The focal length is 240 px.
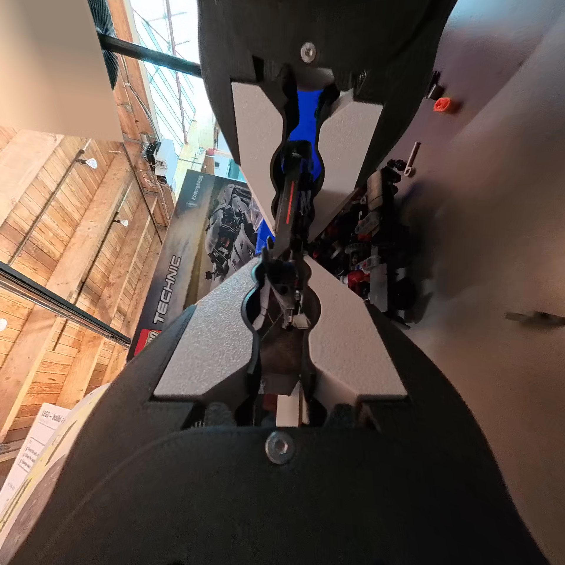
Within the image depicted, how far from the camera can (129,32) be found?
9.738ft

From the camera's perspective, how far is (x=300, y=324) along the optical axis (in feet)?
0.79

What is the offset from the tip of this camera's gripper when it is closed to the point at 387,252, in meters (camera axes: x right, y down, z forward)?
(0.073, -0.006, 0.013)

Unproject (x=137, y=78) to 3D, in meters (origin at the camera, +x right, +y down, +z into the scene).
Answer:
(-2.070, -2.914, 3.385)

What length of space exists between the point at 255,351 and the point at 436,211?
159 mm

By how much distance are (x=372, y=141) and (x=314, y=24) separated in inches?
1.91

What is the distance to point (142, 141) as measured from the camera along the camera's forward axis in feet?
13.80

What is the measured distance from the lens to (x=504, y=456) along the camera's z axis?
10.2 centimetres

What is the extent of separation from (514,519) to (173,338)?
0.09 metres

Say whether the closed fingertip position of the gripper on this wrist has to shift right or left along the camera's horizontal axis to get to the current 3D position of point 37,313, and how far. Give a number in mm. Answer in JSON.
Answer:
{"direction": "left", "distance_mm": 2893}

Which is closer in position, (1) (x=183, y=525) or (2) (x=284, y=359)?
(1) (x=183, y=525)

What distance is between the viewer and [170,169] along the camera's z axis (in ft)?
13.65

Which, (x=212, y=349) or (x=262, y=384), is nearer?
(x=212, y=349)

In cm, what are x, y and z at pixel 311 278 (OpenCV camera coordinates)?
(1.4, -0.2, 11.0)

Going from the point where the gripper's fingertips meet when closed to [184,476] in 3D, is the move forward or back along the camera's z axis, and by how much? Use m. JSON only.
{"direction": "back", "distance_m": 0.107}

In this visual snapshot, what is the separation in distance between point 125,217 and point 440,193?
562.9 centimetres

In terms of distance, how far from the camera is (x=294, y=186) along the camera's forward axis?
140 millimetres

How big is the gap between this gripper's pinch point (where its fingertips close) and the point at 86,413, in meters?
0.31

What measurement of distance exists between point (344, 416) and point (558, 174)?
0.13 m

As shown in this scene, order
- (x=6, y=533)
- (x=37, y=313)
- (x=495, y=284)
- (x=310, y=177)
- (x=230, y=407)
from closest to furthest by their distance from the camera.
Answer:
1. (x=230, y=407)
2. (x=495, y=284)
3. (x=310, y=177)
4. (x=6, y=533)
5. (x=37, y=313)

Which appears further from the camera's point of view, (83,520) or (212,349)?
(212,349)

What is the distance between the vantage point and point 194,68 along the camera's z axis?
3.469ft

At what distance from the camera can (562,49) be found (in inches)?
4.14

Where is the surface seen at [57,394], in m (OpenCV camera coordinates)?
(-3.296, 1.647, 3.477)

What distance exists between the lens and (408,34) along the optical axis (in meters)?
0.08

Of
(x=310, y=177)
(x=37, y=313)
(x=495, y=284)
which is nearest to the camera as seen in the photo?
(x=495, y=284)

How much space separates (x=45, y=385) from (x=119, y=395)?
4.67m
